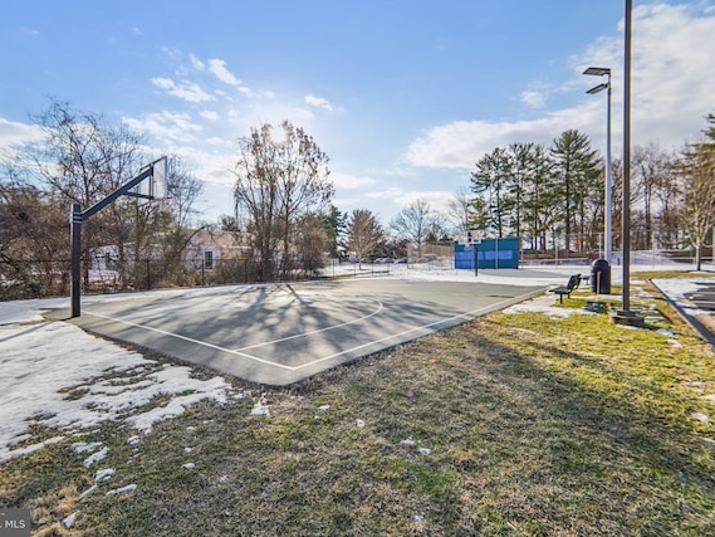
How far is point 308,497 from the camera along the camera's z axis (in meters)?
1.88

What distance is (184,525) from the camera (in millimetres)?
1655

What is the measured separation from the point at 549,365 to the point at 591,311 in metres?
4.72

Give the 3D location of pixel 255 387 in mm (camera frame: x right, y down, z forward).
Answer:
(-1175, 1366, 3582)

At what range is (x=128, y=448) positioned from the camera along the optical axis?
7.86 feet

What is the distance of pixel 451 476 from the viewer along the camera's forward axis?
6.82 feet

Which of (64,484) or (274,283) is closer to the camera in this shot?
(64,484)

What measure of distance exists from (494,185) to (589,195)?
1081 centimetres

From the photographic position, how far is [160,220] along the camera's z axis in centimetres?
1768

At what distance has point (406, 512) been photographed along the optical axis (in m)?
1.77

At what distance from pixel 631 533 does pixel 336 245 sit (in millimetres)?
56135

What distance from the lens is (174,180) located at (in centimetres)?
1902

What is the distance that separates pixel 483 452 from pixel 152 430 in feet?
8.81

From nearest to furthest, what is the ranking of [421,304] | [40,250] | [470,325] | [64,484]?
1. [64,484]
2. [470,325]
3. [421,304]
4. [40,250]

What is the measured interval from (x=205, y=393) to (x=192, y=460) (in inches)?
51.0

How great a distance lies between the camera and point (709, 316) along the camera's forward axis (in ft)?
23.4

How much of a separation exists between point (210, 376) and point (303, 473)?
93.2 inches

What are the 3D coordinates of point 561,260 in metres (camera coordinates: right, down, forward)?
(21.10, -0.78, 33.95)

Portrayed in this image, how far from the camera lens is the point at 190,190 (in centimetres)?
1978

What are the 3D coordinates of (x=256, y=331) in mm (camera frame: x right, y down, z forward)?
(-2066, 1280, 6378)

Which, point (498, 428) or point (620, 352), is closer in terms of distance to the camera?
point (498, 428)

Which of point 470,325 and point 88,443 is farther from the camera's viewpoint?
point 470,325

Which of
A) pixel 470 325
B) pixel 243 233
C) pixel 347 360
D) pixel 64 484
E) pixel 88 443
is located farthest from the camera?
pixel 243 233
